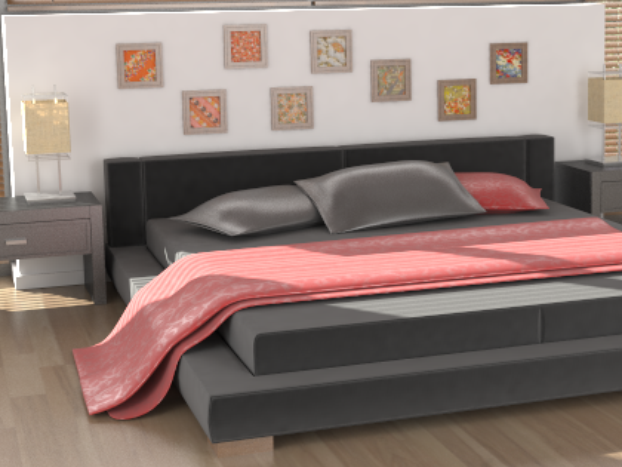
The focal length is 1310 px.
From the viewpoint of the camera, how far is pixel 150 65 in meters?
5.94

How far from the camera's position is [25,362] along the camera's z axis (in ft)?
15.7

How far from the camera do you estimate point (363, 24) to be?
6171 millimetres

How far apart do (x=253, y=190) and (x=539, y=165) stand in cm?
156

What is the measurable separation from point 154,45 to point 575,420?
284 cm

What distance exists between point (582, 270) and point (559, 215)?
120cm

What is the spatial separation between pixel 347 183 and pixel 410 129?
91 cm

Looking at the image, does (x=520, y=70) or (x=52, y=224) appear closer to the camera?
(x=52, y=224)

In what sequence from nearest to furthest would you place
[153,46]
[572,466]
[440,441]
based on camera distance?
[572,466], [440,441], [153,46]

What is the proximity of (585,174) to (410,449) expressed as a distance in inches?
110

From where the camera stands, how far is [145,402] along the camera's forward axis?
4178mm

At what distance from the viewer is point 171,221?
577cm

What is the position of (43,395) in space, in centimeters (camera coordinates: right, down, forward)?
(-87, 53, 440)

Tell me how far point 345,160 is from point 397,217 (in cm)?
70

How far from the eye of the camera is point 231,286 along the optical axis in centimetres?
428

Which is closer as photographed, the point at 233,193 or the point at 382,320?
the point at 382,320

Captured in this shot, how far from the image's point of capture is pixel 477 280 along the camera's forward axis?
4368 millimetres

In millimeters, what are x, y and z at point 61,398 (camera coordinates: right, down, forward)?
(-805, 531, 4364)

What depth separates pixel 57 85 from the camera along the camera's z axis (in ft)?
19.2

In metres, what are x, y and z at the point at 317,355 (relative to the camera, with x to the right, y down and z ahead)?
(0.02, 0.36, 3.92)

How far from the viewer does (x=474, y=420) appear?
3.99 metres

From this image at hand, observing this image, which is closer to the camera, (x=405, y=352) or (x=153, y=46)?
(x=405, y=352)

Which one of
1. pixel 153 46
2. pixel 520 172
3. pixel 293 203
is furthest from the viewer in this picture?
pixel 520 172
